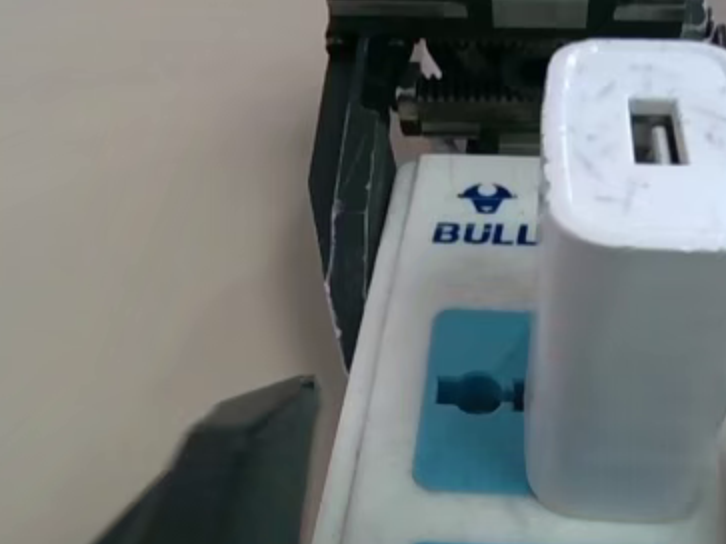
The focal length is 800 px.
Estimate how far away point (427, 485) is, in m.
0.105
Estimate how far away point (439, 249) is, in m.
0.135
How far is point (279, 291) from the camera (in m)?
0.183
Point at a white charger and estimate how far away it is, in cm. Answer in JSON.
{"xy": [657, 283], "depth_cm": 7.3}
